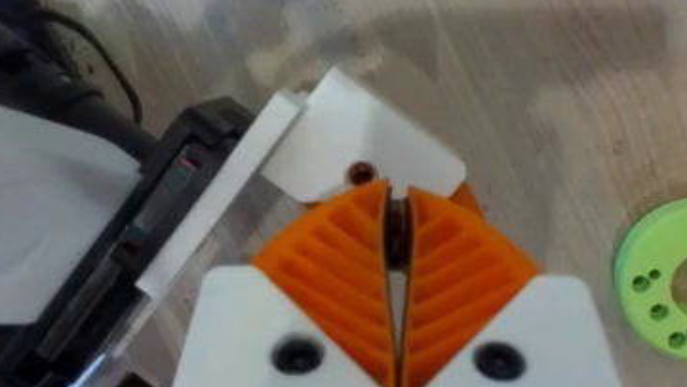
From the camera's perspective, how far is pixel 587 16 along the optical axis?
360 mm

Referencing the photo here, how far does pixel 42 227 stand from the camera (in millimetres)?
193

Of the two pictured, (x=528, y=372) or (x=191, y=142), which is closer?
(x=528, y=372)

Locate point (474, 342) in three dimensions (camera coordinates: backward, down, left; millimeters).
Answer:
(-124, 26, -23)

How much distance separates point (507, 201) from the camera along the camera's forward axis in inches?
15.31

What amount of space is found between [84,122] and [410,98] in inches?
7.98

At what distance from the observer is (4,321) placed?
201 mm

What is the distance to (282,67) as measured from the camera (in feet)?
1.276

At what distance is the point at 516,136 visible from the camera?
380mm

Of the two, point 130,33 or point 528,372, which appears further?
point 130,33

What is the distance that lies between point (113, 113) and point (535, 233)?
24.8cm

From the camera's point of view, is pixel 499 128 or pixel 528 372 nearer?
pixel 528 372

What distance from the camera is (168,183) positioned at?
0.208 metres

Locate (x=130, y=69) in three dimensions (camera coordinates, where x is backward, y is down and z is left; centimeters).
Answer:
(-40.1, -7.1, 12.1)

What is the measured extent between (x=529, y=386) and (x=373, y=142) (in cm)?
11.6

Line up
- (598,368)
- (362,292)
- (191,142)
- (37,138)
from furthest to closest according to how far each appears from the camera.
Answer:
1. (191,142)
2. (37,138)
3. (362,292)
4. (598,368)

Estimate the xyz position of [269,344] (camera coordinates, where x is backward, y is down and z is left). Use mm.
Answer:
(-124, 26, 13)

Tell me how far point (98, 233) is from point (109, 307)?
0.108 ft

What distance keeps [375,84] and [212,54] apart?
94 mm

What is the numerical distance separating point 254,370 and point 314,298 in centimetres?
2.2

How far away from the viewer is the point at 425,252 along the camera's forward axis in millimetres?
150

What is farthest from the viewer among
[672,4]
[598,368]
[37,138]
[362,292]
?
[672,4]

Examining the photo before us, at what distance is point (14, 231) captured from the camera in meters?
0.186
